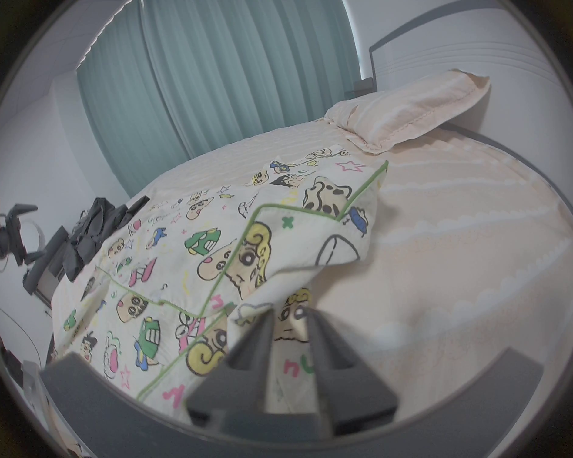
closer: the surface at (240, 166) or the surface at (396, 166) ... The surface at (396, 166).
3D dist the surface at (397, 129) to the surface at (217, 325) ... 424 mm.
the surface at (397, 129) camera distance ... 252 mm.
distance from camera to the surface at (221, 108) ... 1116 mm.
